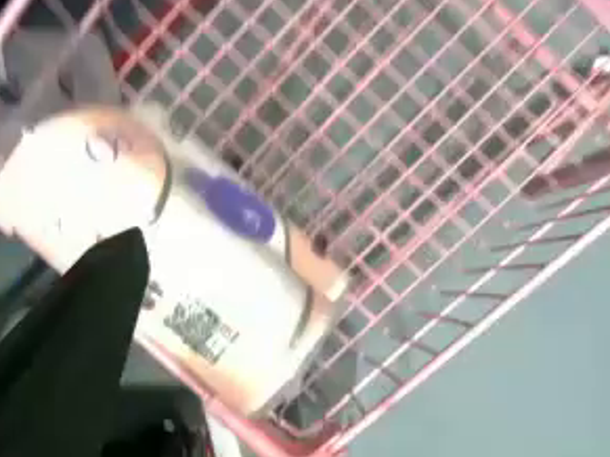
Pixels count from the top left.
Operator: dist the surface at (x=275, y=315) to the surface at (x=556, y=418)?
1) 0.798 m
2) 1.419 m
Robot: 1
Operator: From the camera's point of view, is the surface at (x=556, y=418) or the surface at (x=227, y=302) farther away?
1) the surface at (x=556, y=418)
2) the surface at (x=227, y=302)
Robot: 1
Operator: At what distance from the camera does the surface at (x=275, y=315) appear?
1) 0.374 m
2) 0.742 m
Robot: 1
